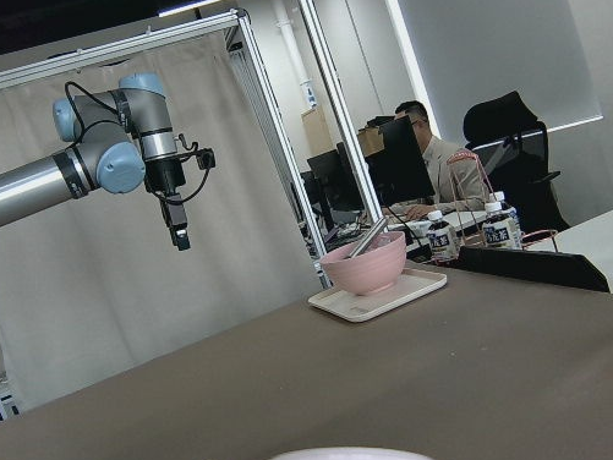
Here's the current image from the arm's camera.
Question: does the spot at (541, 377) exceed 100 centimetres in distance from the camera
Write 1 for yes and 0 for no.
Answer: 0

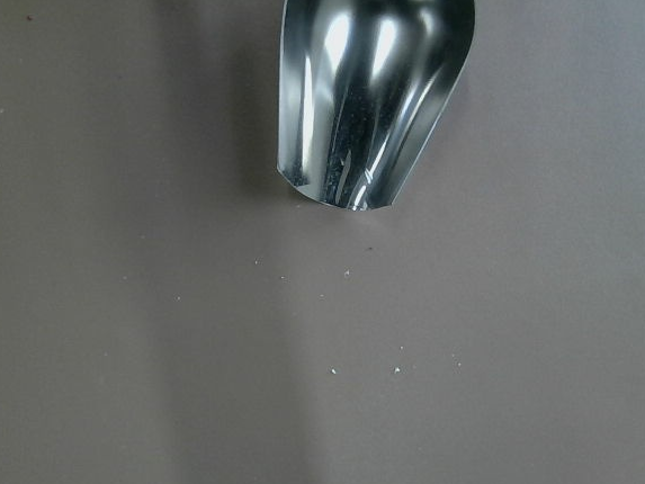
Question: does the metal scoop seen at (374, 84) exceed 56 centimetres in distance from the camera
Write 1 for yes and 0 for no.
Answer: 0

